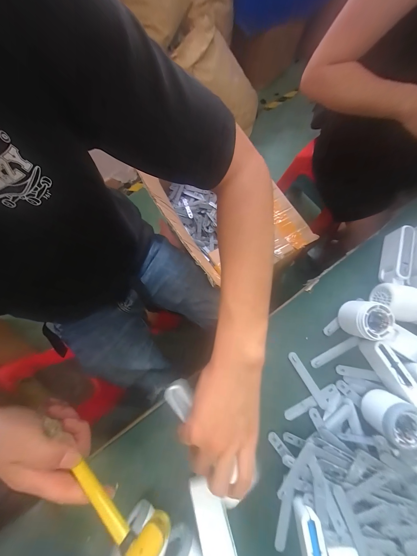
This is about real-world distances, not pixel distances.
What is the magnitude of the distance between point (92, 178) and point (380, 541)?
645 mm

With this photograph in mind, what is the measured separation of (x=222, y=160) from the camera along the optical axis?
8.54 inches

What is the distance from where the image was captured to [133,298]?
474mm

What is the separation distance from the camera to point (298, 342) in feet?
1.15

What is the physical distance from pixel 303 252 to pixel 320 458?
37.30 inches

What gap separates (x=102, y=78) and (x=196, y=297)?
1.315 feet

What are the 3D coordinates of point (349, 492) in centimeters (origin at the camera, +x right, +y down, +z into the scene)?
(19.6, 29.8, 27.9)

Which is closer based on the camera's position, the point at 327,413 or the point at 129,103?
the point at 129,103

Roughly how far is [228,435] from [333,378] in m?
0.22

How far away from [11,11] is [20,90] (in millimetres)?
67

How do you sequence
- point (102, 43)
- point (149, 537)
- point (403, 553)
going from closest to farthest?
point (102, 43) → point (149, 537) → point (403, 553)

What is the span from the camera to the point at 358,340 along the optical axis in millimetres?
340

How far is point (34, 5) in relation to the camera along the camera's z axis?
0.506ft

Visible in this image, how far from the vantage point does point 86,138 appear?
0.25 metres

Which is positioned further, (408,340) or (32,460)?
(408,340)

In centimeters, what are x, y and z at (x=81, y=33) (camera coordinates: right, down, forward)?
(-9.9, -19.1, 15.7)

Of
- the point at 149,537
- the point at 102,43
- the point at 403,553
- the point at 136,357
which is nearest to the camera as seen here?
the point at 102,43

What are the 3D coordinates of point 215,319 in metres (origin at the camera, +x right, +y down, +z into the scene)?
(0.017, 0.110, 0.528)

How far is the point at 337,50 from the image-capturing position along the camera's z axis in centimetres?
46.6

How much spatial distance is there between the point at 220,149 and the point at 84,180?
22.9 cm

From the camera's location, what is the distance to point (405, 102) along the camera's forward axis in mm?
401

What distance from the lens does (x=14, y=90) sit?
0.22 meters

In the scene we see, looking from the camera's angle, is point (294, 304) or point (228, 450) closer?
point (228, 450)
